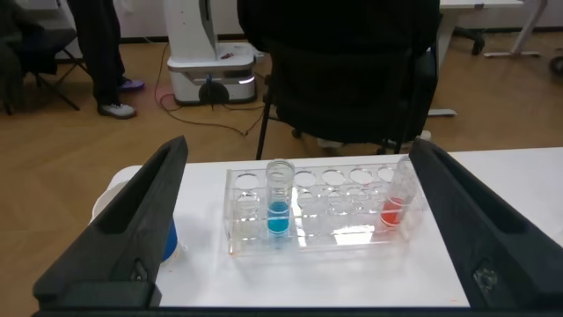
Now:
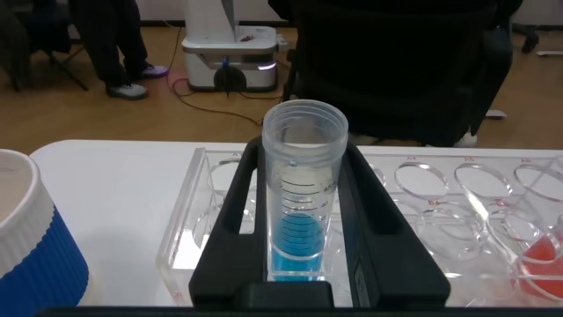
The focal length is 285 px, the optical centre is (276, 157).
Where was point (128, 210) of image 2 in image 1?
[185, 206]
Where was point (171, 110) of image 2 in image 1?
[162, 125]
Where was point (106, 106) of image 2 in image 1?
[99, 124]
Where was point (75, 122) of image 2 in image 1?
[72, 142]
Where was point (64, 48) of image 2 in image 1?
[52, 71]
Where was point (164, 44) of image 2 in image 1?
[148, 61]
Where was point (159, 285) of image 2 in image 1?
[212, 240]
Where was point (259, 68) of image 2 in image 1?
[239, 82]
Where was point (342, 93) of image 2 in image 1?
[311, 109]
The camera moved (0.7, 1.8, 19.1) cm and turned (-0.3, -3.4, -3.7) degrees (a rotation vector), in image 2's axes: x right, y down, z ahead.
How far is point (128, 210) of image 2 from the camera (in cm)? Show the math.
In image 1: (185, 206)
Lens distortion: small
Without the rotation = (185, 206) rotated by (0.3, 3.4, 3.7) degrees = (201, 198)
Shift in x = 201 − 128 = 73 px
Pixels from centre = 201 − 276 = -75 px
Depth = (focal length × move right − pixels from centre × move ahead) ÷ shift = (285 × 0.7 − (-75) × 19.1) ÷ 73 = (199.5 − (-1432.5)) ÷ 73 = 1632 ÷ 73 = 22.4 cm
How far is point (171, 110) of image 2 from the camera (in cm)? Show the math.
In image 1: (162, 125)
Lens distortion: small
Without the rotation = (162, 125) rotated by (0.3, 3.4, 3.7) degrees = (183, 118)
Shift in x = 183 − 171 = 12 px
Pixels from centre = 183 − 276 = -93 px
Depth = (focal length × move right − pixels from centre × move ahead) ÷ shift = (285 × 0.7 − (-93) × 19.1) ÷ 12 = (199.5 − (-1776.3)) ÷ 12 = 1975.8 ÷ 12 = 164.7 cm
